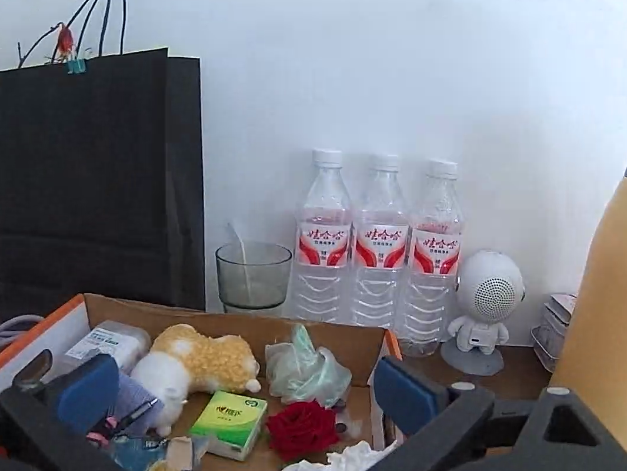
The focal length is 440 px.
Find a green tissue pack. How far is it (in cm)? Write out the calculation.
Position in the image: (229, 415)
Edge pixels: (196, 419), (260, 433)
Size in pixels = √((260 − 196)² + (433 − 419)²) = 66 px
Real size ≈ 5.4 cm
Distance = focal length × real size / size in pixels = 440 × 5.4 / 66 = 36.0 cm
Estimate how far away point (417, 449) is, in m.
0.066
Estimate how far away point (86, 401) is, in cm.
10.3
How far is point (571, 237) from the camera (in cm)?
44.2
